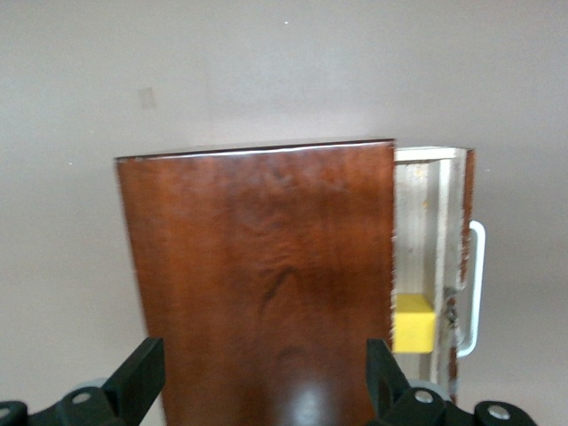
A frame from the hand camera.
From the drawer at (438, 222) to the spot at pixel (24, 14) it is 629 mm.
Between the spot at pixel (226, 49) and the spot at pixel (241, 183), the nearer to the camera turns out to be the spot at pixel (241, 183).
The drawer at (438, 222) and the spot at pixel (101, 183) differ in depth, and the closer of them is the drawer at (438, 222).
